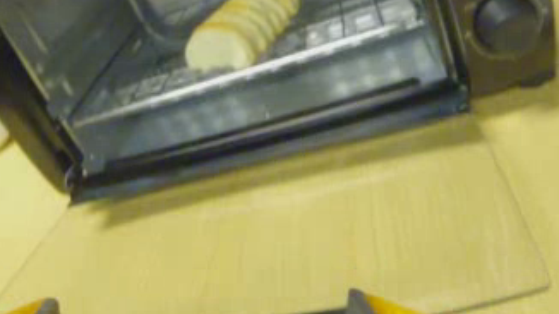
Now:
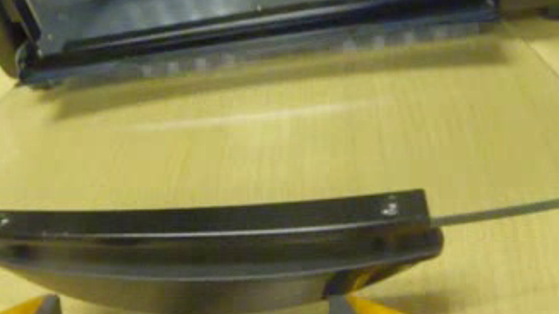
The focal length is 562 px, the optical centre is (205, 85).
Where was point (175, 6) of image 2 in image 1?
[200, 116]
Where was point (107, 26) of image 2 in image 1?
[141, 141]
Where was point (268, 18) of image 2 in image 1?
[277, 125]
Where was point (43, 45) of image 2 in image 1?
[87, 165]
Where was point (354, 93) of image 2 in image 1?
[353, 183]
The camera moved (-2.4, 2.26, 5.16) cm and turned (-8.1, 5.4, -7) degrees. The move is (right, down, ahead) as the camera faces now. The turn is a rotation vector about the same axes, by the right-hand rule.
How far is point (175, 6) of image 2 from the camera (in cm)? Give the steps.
Match in image 1: (200, 116)
Lens distortion: too large to triangulate
Depth ≈ 32.4 cm
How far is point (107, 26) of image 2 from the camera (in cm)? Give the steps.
Match in image 1: (141, 141)
Lens distortion: too large to triangulate
Depth ≈ 32.2 cm
